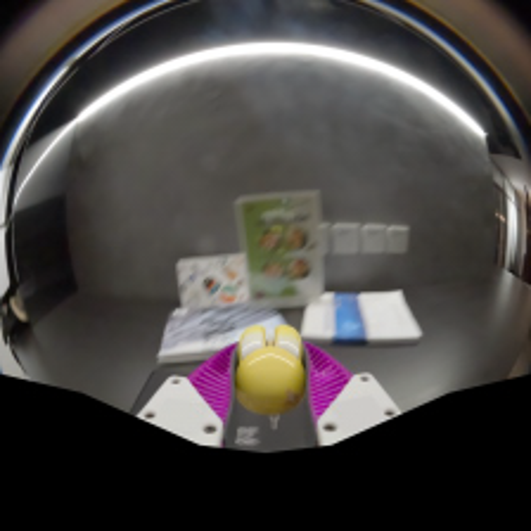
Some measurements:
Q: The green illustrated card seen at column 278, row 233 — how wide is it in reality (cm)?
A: 19.1 cm
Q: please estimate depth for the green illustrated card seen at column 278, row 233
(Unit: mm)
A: 538 mm
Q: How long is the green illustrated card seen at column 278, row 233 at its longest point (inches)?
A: 12.2 in
